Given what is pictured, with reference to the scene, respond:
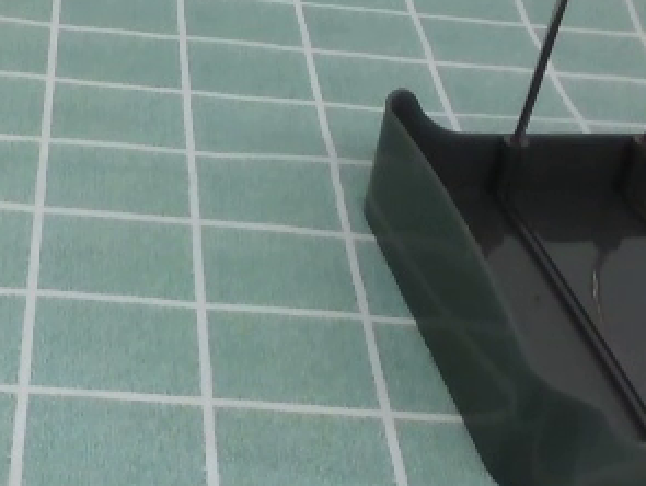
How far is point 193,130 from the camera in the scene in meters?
0.486

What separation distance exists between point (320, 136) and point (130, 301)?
13.0cm

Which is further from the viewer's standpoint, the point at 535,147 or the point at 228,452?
the point at 535,147

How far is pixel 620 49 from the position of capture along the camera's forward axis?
2.030ft

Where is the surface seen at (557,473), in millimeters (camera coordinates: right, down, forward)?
(63, 62, 361)

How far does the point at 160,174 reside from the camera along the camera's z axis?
1.506ft

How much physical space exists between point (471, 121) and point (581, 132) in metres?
0.049

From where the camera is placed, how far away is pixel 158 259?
0.418 metres

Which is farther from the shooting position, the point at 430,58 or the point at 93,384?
the point at 430,58

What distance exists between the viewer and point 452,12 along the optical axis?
605mm

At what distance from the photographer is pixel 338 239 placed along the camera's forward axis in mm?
446

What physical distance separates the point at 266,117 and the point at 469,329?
0.490 ft

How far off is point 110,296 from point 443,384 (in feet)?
0.340

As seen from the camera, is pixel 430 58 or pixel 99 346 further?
pixel 430 58

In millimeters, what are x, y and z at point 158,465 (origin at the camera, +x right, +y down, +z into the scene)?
(-43, 59, 343)

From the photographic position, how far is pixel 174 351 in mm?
382

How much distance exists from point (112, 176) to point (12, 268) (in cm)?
6.6

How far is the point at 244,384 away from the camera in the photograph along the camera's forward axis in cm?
37.6

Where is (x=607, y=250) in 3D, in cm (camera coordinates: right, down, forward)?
(10.3, 0.3, 49.6)

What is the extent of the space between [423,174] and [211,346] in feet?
0.311

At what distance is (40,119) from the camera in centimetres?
47.5
